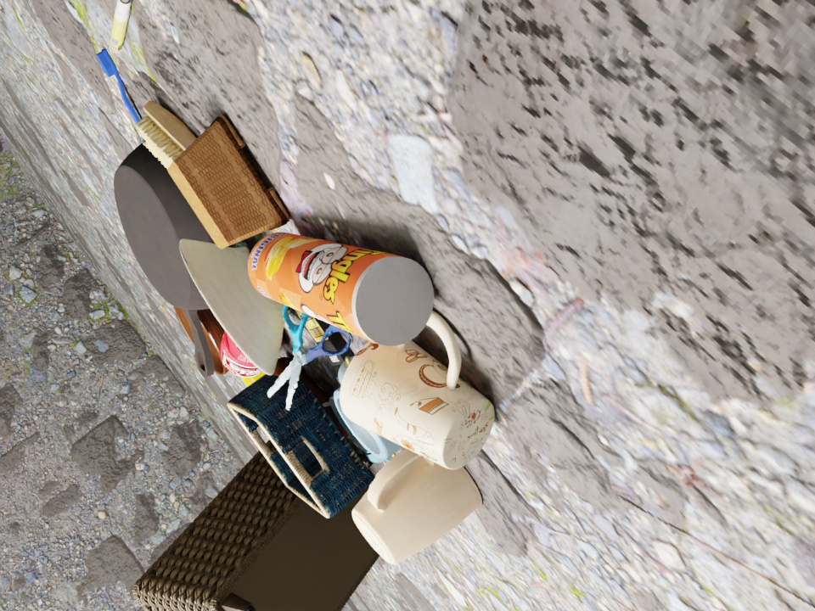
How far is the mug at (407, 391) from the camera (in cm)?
58.9
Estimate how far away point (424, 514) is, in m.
0.692
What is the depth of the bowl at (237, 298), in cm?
84.8
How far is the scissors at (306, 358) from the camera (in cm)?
79.8
